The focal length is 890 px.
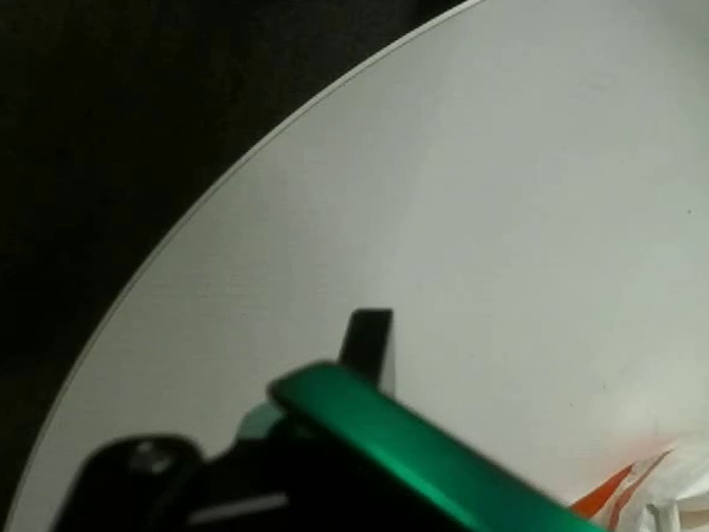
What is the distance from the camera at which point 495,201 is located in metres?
0.39

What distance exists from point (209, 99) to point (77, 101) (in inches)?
7.76

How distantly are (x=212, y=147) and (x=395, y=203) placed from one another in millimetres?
1018

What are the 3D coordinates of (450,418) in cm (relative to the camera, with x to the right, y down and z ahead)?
(4.6, 7.1, 42.1)

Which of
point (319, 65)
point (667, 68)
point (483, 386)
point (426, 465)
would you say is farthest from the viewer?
point (319, 65)

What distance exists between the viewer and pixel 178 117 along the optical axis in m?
1.37

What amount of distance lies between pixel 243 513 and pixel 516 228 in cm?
29.6

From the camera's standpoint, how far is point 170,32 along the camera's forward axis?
4.378 ft

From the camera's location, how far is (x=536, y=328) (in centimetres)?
40.3

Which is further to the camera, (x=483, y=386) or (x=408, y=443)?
(x=483, y=386)

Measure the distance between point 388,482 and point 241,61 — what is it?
129.0cm

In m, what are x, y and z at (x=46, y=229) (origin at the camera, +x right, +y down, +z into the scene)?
(-0.467, -0.058, 1.442)

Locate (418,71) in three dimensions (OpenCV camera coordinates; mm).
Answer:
(28, -83, 375)

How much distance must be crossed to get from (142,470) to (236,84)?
1.28 m

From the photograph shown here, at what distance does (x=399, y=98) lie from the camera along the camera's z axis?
380 mm

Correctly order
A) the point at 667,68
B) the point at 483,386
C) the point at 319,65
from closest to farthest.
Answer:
the point at 667,68, the point at 483,386, the point at 319,65

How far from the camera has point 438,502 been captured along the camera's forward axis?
9.1 centimetres

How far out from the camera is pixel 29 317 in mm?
1487

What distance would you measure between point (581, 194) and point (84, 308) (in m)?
1.21

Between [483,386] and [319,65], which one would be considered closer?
[483,386]

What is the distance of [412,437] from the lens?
0.10 meters

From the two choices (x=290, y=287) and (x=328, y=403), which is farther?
(x=290, y=287)

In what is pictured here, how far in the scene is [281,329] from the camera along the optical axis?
417mm
